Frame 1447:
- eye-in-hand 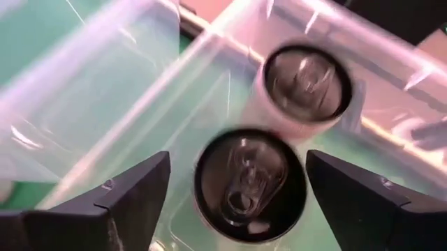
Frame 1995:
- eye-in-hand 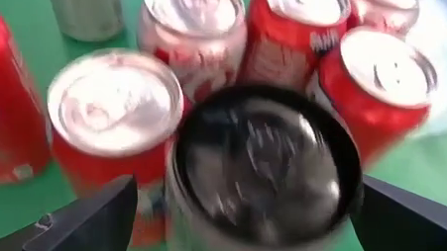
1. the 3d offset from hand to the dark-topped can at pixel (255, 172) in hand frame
Estimate: 0.0 centimeters to the right, 1.2 centimeters up and 0.9 centimeters back.
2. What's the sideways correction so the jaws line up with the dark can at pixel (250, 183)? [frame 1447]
About 0.3 centimeters to the right.
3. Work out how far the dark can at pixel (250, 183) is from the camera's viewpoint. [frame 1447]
I'd say 11.4 centimeters.
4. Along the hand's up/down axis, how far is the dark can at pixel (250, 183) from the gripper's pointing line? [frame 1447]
Shift 1.1 centimeters down to line up.
